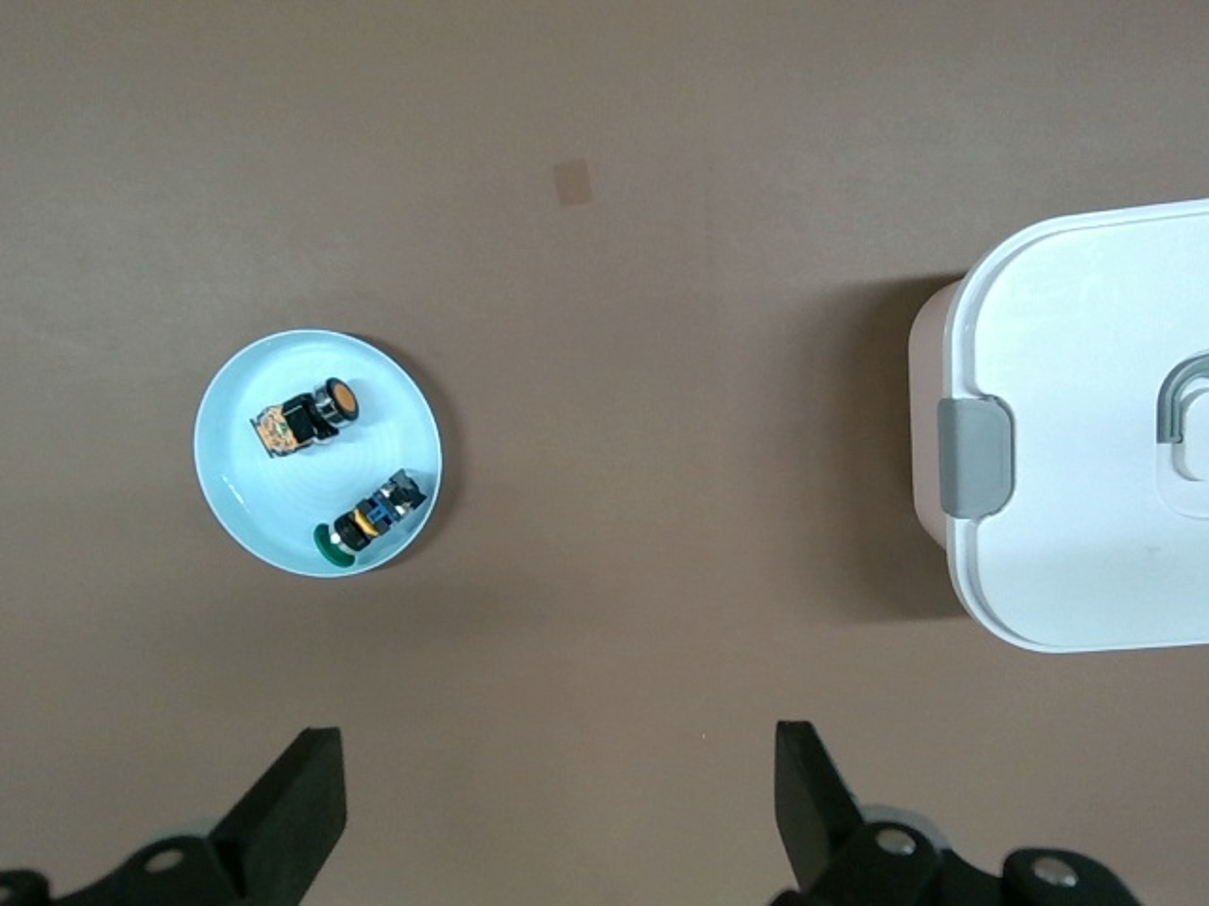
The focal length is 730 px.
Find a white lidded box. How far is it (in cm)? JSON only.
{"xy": [1085, 436], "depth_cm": 38.0}
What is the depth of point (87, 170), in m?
0.525
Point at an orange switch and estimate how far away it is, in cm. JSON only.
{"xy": [312, 416], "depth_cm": 51.8}
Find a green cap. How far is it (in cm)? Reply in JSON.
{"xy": [373, 521], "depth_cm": 52.4}
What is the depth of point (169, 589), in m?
0.576
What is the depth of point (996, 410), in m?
0.379
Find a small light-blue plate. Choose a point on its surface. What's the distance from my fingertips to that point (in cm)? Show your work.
Where the fingertips would meet: at (564, 738), depth ≈ 16.4 cm
Small light-blue plate: at (248, 480), depth ≈ 55.7 cm
Forward = object depth − fingertip depth = 55.7 − 16.4 = 39.3 cm
Right of the fingertips ≈ -26.6 cm
Down from the fingertips ≈ -4.8 cm
Total distance = √(forward² + right² + down²) = √(39.3² + (-26.6)² + (-4.8)²) = 47.7 cm
